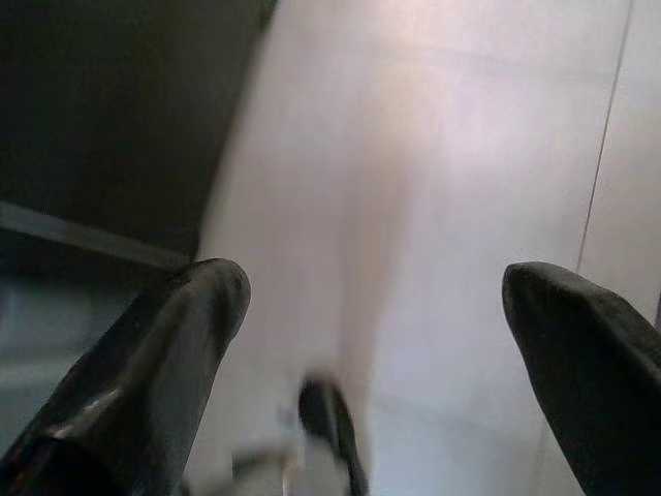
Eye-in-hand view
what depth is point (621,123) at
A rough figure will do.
641 millimetres

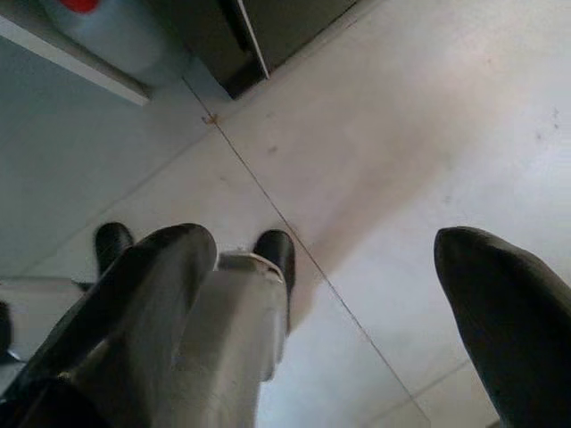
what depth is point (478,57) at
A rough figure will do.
583 millimetres

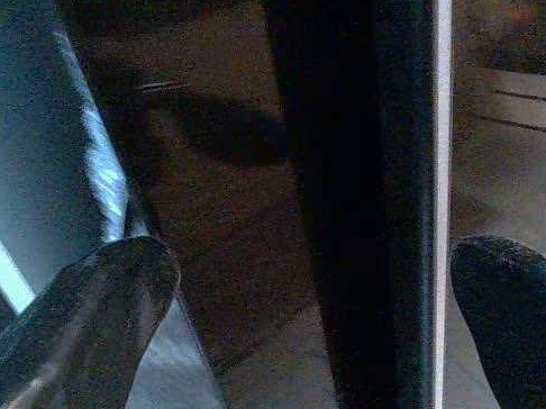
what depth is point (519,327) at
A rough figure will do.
78 millimetres

